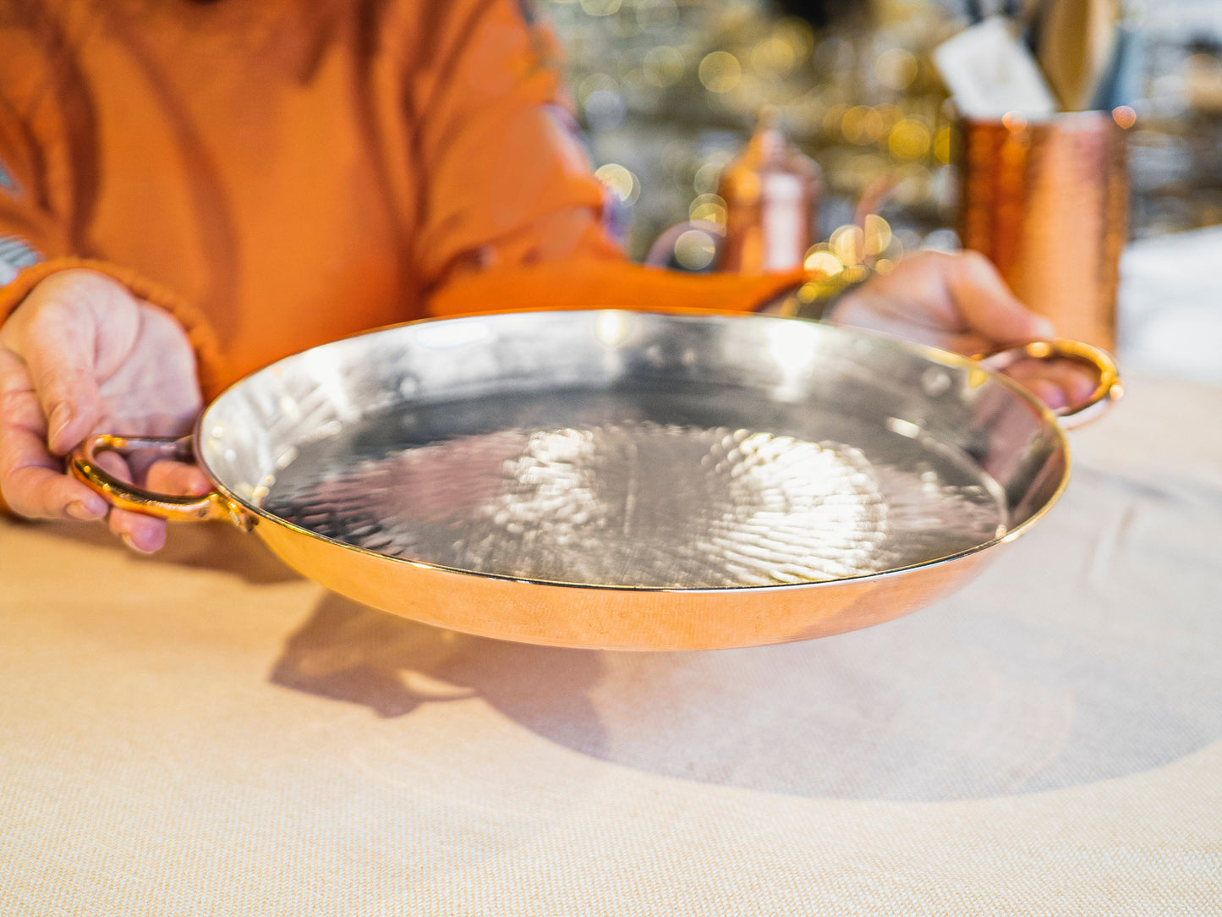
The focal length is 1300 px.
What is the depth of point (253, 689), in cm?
47.3
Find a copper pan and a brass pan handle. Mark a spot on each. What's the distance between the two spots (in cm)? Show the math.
Copper pan: at (627, 472), depth ~ 50.9 cm
Brass pan handle: at (145, 496), depth ~ 42.7 cm
Gap in the image plane ~ 16.0 cm
Depth gap = 50.9 - 42.7 = 8.2 cm
Total distance = sqrt(gap in the image plane**2 + depth gap**2) = sqrt(16.0**2 + 8.2**2) = 18.0 cm
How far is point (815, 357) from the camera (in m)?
0.588
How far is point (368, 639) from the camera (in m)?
0.500
